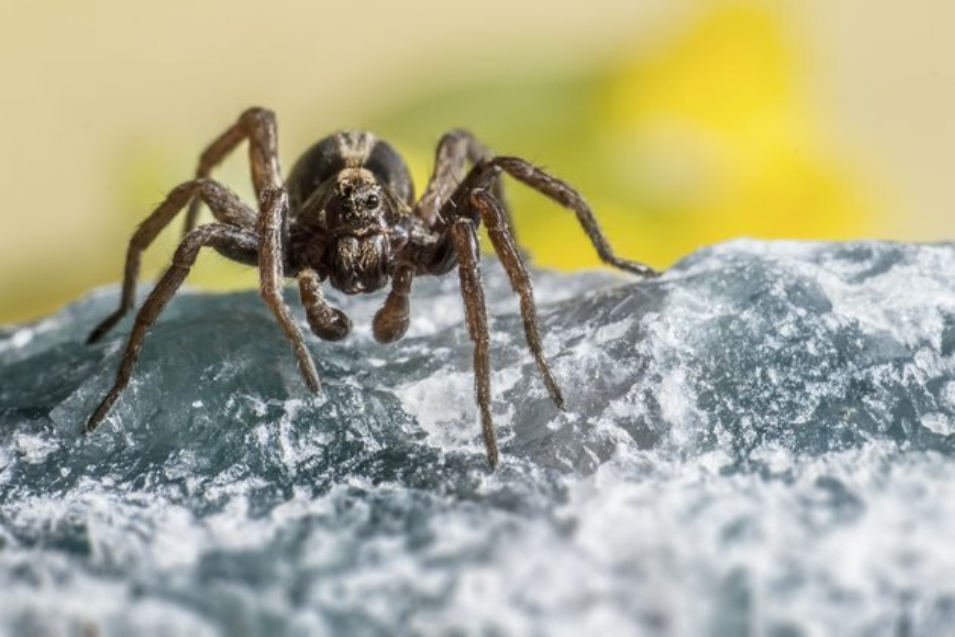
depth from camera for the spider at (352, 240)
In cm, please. Approx. 7.8 cm
